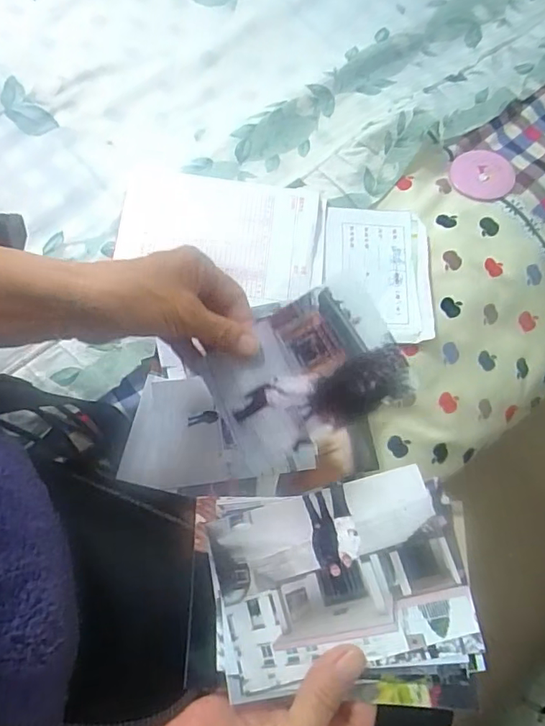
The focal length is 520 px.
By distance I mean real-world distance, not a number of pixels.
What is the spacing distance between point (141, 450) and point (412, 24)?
1.954 ft

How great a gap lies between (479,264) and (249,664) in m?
0.420

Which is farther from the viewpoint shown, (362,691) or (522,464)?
(522,464)

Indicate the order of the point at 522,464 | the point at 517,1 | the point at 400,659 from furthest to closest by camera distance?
the point at 522,464, the point at 517,1, the point at 400,659

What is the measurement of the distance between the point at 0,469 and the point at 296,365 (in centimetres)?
18.8

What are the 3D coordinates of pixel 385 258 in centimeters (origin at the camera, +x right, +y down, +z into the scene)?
(11.0, -10.2, 51.1)

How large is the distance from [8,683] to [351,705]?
0.545ft

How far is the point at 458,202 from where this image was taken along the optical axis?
0.554m

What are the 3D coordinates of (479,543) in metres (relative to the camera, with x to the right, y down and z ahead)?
(0.389, 0.340, 0.980)

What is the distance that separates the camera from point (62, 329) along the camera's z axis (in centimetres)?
31.2

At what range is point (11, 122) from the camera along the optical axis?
1.798 feet

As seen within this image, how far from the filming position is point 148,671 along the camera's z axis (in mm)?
332

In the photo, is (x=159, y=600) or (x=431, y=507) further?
(x=159, y=600)

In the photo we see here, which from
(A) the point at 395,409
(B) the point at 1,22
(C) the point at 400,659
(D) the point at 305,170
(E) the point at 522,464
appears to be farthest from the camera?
(E) the point at 522,464

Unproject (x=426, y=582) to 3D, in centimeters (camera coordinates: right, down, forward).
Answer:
(8.1, 11.6, 27.6)

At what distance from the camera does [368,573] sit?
0.924ft

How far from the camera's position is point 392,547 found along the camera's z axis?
11.19 inches

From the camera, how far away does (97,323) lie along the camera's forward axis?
1.032 ft

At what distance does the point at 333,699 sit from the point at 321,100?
56.6 centimetres

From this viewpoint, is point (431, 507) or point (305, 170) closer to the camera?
point (431, 507)

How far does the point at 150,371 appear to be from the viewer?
44.4cm

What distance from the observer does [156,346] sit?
0.453 m

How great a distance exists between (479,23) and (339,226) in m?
0.383
